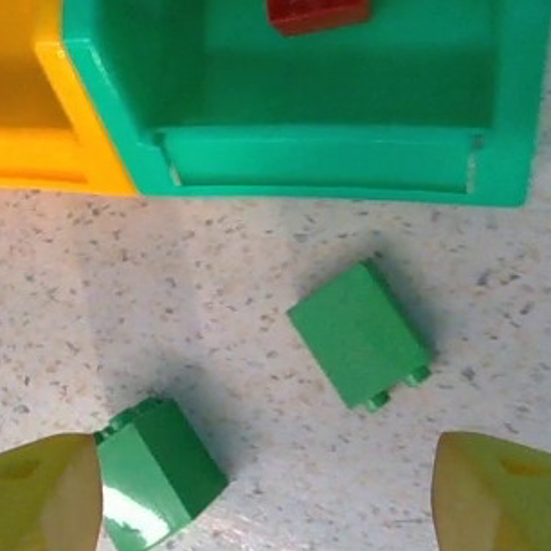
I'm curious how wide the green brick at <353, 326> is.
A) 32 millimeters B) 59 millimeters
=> A) 32 millimeters
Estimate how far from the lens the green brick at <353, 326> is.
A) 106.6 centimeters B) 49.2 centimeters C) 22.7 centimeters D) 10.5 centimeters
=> C) 22.7 centimeters
